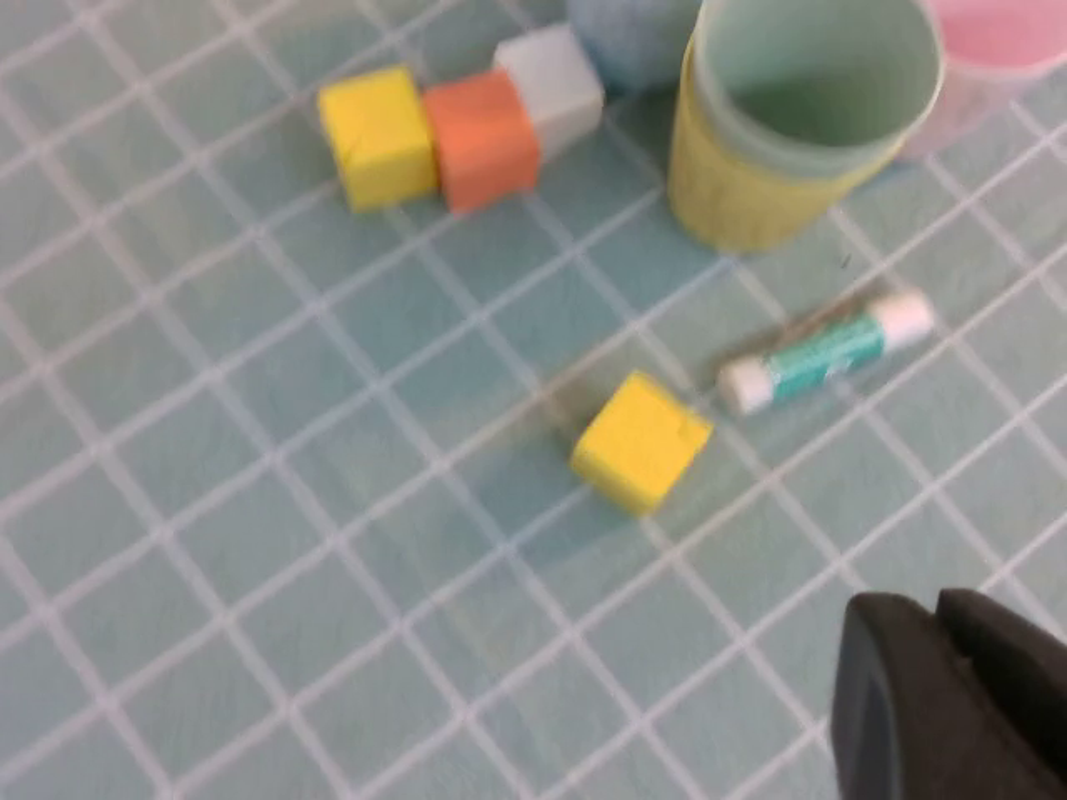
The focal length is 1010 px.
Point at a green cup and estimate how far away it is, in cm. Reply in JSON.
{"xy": [812, 87], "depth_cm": 37.6}
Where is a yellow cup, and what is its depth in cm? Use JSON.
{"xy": [736, 207], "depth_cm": 36.3}
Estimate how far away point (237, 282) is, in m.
0.393
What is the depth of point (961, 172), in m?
0.422
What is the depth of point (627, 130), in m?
0.418
